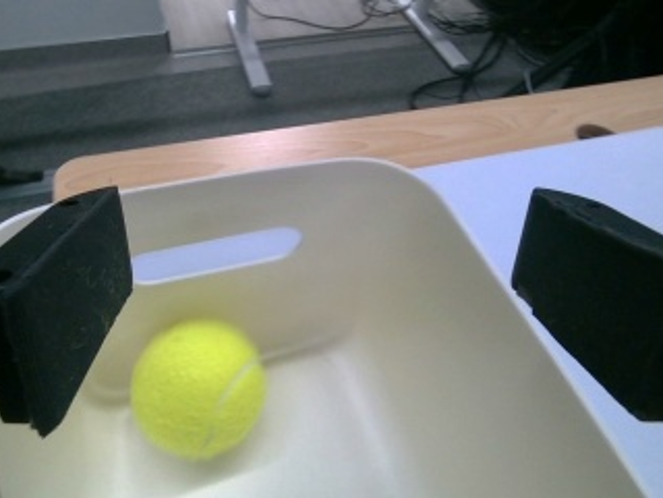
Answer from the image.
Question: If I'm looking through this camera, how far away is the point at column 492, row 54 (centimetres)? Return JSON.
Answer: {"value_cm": 190.5}

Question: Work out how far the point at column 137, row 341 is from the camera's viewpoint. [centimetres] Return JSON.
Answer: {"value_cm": 23.1}

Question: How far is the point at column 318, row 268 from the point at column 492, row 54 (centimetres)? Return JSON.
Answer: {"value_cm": 196.7}

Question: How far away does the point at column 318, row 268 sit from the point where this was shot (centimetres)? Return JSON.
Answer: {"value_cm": 24.1}

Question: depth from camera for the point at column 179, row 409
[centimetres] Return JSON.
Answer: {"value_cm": 20.9}

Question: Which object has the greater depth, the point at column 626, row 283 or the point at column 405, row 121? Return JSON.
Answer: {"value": "point at column 405, row 121"}

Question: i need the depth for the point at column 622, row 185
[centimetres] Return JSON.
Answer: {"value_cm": 43.4}

